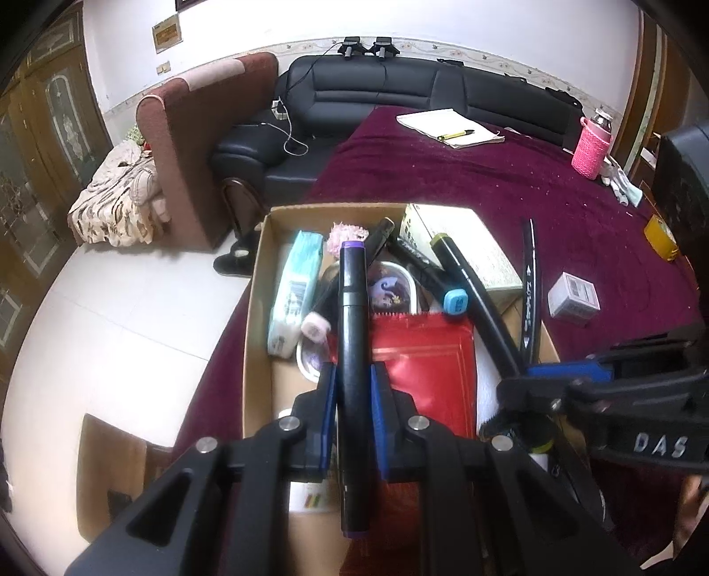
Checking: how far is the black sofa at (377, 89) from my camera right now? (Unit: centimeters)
The camera is 110.1 centimeters from the black sofa at (377, 89).
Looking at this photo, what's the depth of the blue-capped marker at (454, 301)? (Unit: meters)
Around 0.143 meters.
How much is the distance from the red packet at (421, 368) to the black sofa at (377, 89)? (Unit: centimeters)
Approximately 148.5 centimeters.
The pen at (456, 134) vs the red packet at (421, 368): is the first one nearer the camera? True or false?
False.
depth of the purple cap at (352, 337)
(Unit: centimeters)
12.0 centimeters.
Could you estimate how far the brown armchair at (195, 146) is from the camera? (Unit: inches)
It's about 35.7 inches away.
